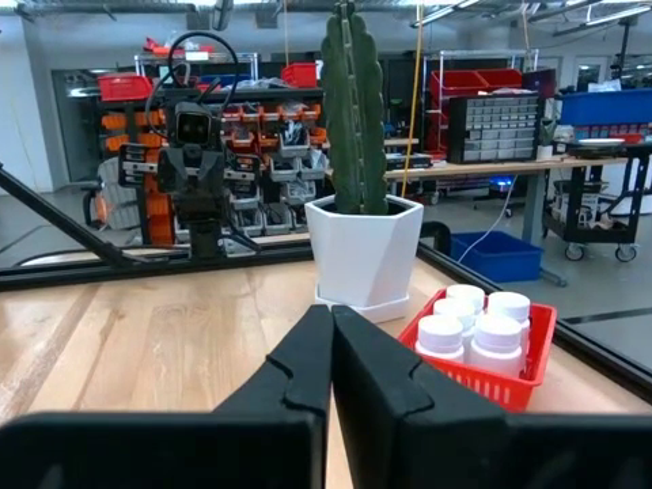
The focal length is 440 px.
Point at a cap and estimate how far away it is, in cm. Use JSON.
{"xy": [507, 303], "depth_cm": 40.3}
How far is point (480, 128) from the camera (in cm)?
253.3
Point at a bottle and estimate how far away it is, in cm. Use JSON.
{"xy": [495, 351], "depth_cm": 36.8}
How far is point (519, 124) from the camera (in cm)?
256.0
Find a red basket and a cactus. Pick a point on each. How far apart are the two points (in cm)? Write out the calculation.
Red basket: at (504, 389), depth ≈ 32.7 cm
Cactus: at (351, 68), depth ≈ 47.4 cm
Difference in the image plane ≈ 31.2 cm
Depth difference = 47.4 - 32.7 = 14.7 cm
Straight-line distance = sqrt(difference in the image plane^2 + depth difference^2) = sqrt(31.2^2 + 14.7^2) = 34.5 cm
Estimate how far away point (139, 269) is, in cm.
73.2
